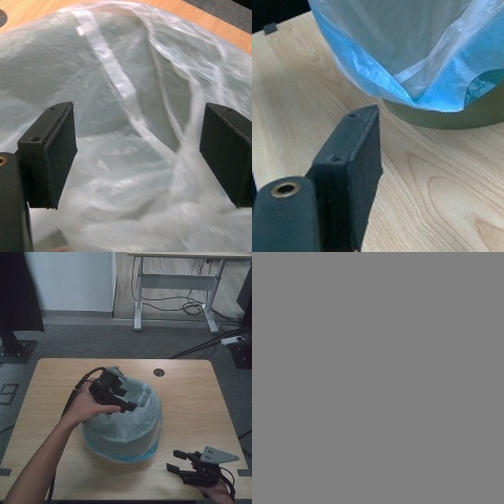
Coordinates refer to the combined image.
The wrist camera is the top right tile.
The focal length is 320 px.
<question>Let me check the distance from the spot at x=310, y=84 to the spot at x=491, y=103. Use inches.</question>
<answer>approx 8.2 inches</answer>
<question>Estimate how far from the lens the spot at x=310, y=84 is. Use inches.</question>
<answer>13.9 inches from the camera.</answer>
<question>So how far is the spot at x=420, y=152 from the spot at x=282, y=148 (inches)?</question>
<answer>It comes to 4.8 inches.</answer>
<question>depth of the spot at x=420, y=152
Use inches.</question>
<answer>Approximately 8.7 inches.</answer>
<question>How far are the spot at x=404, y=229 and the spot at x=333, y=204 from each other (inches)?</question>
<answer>About 4.5 inches.</answer>
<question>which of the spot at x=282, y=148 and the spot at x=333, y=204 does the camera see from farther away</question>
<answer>It would be the spot at x=282, y=148.</answer>
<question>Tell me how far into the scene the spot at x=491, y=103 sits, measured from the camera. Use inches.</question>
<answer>Maybe 8.1 inches.</answer>
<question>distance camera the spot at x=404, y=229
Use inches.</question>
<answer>7.0 inches.</answer>
